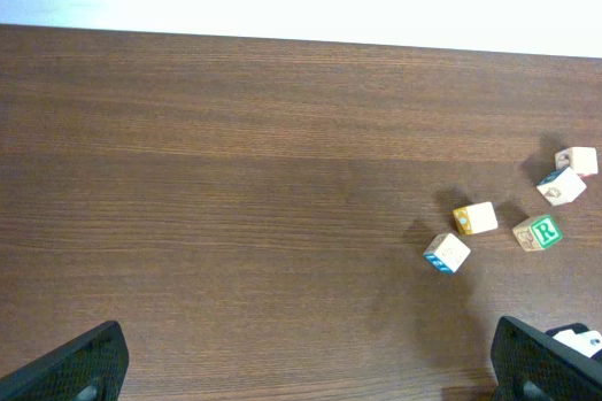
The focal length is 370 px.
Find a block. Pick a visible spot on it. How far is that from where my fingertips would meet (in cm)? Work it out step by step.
Where the fingertips would meet: pixel (308, 339), depth ≈ 9.5 cm
Block: pixel (447, 252), depth ≈ 39.3 cm
Forward = object depth - fingertip depth = 39.3 - 9.5 = 29.8 cm
Right of the fingertips ≈ 14.4 cm
Down from the fingertips ≈ 1.3 cm
Straight-line distance = √(forward² + right² + down²) = √(29.8² + 14.4² + 1.3²) = 33.1 cm
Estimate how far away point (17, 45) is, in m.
0.415
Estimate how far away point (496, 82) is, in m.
0.473
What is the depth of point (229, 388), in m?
0.377
